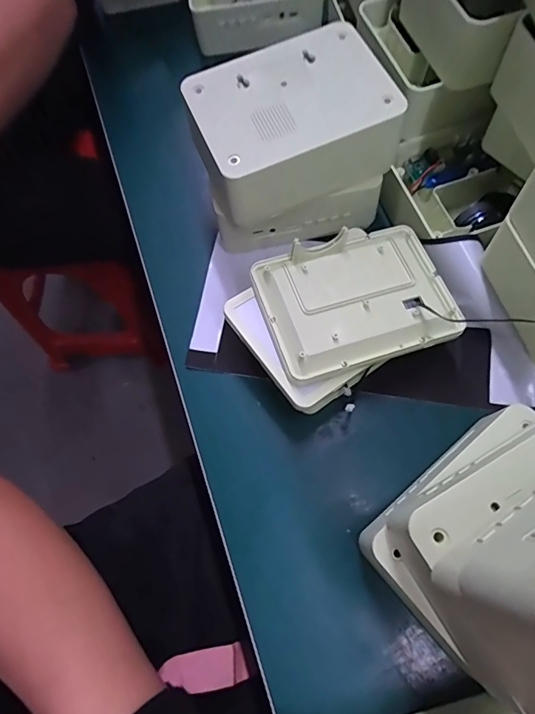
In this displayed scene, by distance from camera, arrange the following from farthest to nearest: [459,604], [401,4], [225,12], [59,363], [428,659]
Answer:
[59,363] > [225,12] > [401,4] > [428,659] > [459,604]

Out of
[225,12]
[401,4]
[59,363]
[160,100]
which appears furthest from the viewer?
[59,363]

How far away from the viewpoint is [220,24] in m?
0.452

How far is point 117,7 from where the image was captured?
0.486m

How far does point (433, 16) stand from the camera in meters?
0.318

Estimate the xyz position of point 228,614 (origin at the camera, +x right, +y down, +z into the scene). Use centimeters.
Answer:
(-3.8, 24.9, 42.5)

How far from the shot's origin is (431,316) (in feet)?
1.019

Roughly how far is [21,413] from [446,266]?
1.144 m

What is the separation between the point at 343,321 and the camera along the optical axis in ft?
0.999

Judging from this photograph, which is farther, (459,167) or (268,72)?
(459,167)

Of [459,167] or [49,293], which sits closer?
[459,167]

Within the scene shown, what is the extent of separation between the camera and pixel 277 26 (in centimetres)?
46.2

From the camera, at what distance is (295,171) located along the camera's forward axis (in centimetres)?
30.3

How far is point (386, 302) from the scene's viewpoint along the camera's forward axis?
31.4 cm

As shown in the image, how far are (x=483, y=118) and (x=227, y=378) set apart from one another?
12.01 inches

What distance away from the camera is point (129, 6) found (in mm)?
508

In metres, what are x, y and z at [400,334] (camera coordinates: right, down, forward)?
(0.092, -0.016, 0.305)

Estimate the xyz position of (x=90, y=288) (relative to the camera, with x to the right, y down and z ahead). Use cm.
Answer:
(-44.3, -17.1, 109.8)

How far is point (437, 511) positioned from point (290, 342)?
137mm

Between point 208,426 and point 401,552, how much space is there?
183 mm

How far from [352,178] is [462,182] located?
107 mm

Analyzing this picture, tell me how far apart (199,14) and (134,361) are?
816mm

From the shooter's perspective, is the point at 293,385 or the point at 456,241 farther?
the point at 456,241
